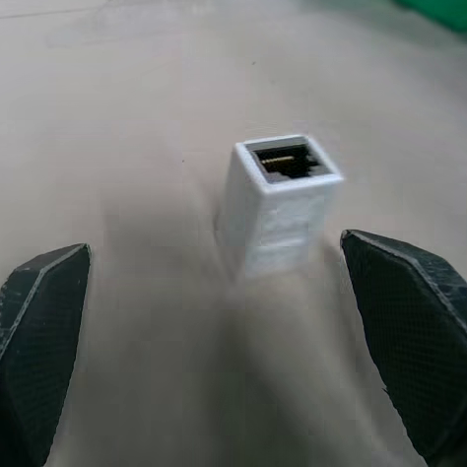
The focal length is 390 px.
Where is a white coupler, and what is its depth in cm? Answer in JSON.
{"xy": [281, 204], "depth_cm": 9.1}
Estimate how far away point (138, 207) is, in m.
0.122
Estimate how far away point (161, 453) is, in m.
0.078
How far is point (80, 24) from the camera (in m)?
0.219
